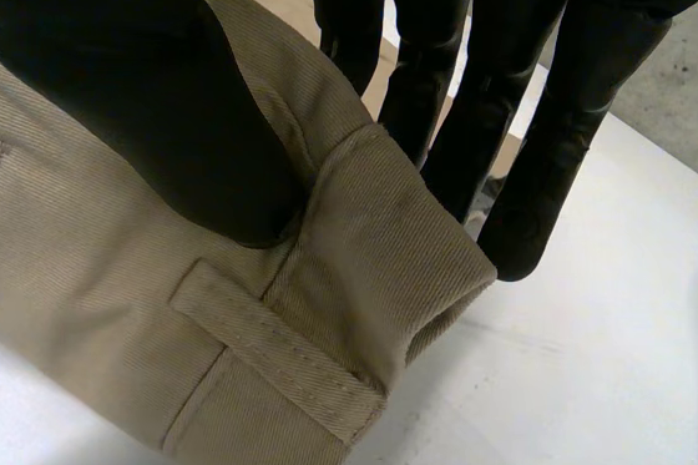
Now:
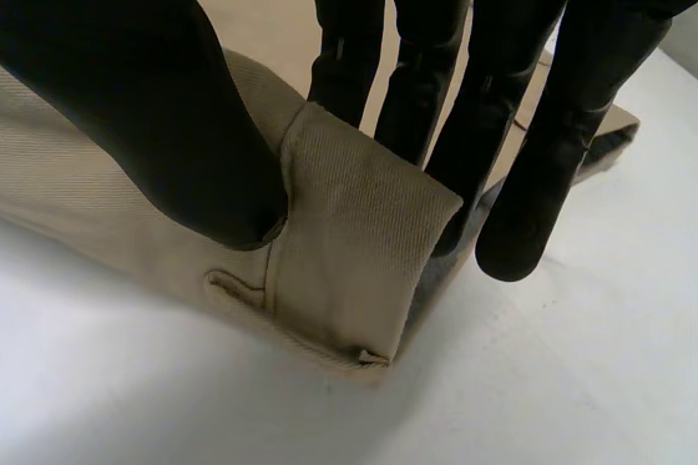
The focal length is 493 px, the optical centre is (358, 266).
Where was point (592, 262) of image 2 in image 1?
[525, 319]
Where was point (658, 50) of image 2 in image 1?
hidden
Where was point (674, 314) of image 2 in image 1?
[621, 366]
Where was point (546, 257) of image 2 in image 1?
[473, 322]
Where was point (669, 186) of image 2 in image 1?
[592, 215]
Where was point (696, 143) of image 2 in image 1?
[610, 166]
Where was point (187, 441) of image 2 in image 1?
out of view
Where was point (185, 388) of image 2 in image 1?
out of view
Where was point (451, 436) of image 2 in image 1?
out of view
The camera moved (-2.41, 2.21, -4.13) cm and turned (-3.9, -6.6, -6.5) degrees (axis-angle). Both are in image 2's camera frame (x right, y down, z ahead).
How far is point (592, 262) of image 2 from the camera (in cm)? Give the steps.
Match in image 1: (525, 319)
Lens distortion: small
With the camera's turn undone = (525, 319) rotated by (3.9, 6.6, 6.5) degrees = (584, 310)
Parallax in y = 310 - 262 = 48 px
Pixels from centre = 310 - 266 = 44 px
Depth = (focal length * move down - pixels from centre * move ahead) / parallax = (493 * 2.21 - 44 * (-4.13)) / 48 = (1089.53 - (-181.72)) / 48 = 1271.25 / 48 = 26.5 cm
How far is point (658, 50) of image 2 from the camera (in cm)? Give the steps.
Match in image 1: hidden, so can't triangulate
Depth by eye ≈ 59.6 cm
